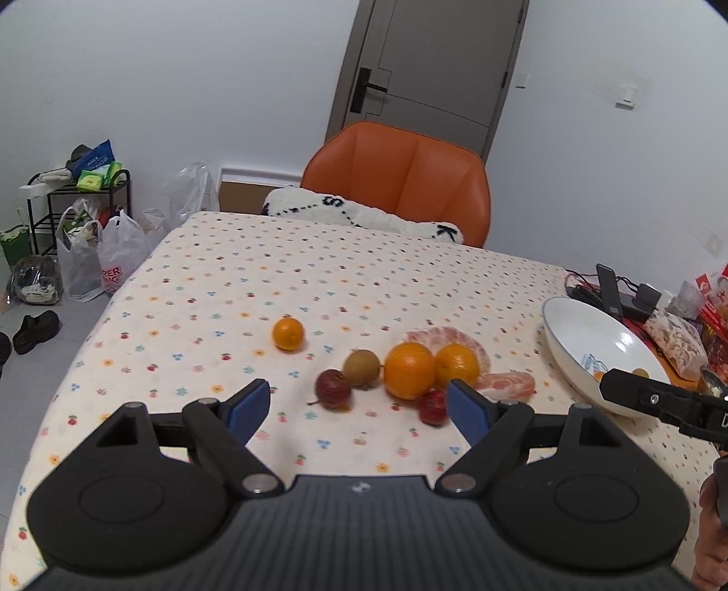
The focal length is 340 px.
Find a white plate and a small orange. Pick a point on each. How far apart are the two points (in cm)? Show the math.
White plate: pixel (585, 339), depth ≈ 37.4 cm
Small orange: pixel (410, 362), depth ≈ 22.8 cm
Difference across the image ≈ 26.2 cm
Depth difference = 37.4 - 22.8 = 14.6 cm
Distance = √(difference across the image² + depth difference²) = √(26.2² + 14.6²) = 30.0 cm
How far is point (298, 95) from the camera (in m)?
1.391
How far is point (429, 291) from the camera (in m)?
0.400
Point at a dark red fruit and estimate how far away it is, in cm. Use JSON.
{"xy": [433, 411], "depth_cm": 22.3}
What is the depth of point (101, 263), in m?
1.122
